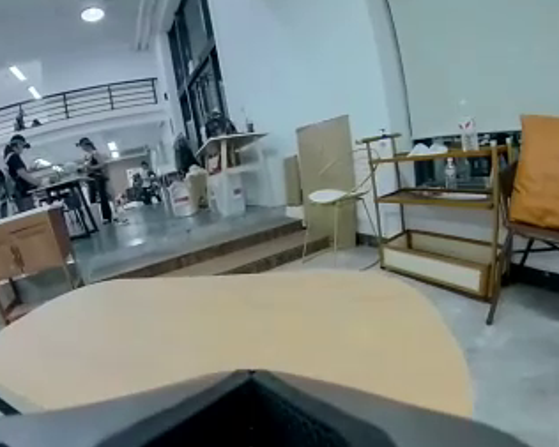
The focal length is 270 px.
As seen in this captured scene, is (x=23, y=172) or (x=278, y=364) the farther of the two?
(x=23, y=172)

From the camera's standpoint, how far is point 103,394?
0.286 m

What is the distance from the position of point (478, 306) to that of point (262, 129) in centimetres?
255.6

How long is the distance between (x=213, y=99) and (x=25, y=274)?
4.205m

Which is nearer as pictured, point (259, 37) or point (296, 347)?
point (296, 347)

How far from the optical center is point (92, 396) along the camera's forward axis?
28.1 cm

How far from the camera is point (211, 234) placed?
2.228m

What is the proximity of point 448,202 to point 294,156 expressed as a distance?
1640 millimetres

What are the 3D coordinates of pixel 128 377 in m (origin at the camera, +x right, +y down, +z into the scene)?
(-0.222, 0.229, 0.323)

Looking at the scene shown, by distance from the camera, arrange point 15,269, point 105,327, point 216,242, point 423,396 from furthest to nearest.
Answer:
point 216,242, point 15,269, point 105,327, point 423,396

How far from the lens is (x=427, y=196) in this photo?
132.0cm

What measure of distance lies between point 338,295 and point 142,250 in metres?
1.945

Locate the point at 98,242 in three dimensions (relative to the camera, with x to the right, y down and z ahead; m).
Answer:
(-1.873, 0.186, 2.399)

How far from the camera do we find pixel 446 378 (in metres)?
0.263

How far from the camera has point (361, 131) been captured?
1.825m

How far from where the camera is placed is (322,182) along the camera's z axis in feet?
7.362

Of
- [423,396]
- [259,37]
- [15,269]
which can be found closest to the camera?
[423,396]

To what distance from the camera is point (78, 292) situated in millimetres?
675

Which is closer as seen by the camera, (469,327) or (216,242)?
(469,327)

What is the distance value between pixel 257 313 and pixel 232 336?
0.246ft

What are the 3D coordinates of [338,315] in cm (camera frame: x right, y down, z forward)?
(10.2, 15.4, 43.3)

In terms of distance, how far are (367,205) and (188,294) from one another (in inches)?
61.02

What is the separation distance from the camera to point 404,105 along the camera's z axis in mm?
1676
